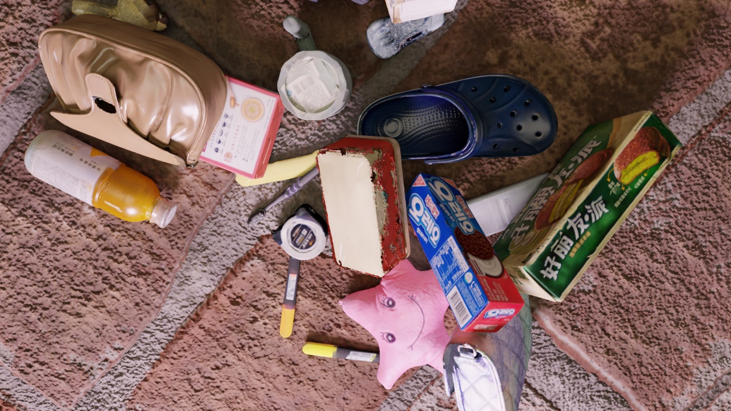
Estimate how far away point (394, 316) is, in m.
0.68
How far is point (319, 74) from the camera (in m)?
0.59
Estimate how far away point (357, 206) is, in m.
0.61
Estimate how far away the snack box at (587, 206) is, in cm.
62.4
